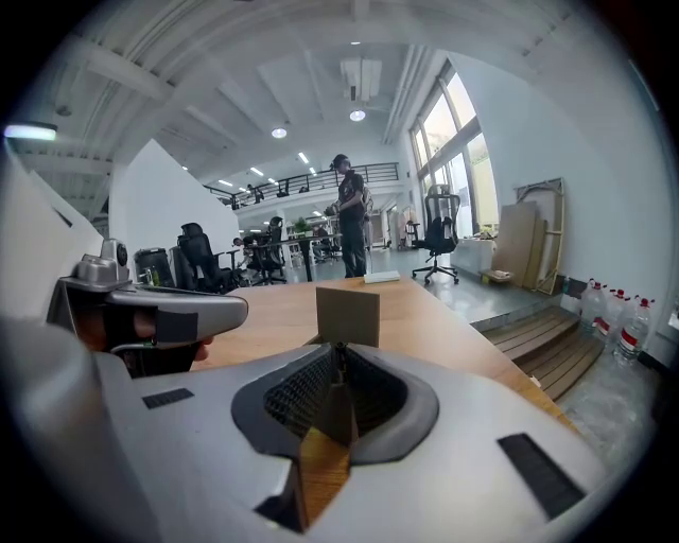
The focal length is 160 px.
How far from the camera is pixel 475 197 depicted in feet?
7.79

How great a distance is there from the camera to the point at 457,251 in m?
2.27

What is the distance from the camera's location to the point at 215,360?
0.921ft

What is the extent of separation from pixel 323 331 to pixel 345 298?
5.9cm

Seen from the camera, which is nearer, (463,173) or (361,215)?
(361,215)

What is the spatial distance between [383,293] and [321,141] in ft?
21.96

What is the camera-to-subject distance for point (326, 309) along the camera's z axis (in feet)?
0.61

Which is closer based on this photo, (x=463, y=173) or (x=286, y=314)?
(x=286, y=314)

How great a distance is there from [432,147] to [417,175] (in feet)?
3.42

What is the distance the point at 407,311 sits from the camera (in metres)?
0.42

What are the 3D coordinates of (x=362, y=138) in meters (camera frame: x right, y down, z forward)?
(0.833, -4.901, 5.035)

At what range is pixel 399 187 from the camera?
523.2 cm

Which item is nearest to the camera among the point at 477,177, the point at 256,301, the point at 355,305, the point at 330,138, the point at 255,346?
the point at 355,305

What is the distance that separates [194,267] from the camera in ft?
5.03

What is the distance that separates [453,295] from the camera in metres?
1.42

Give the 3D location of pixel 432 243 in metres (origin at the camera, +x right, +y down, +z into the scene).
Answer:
(1.117, -0.300, 1.773)

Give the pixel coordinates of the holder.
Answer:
(349, 315)

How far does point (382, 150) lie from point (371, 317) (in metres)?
6.96
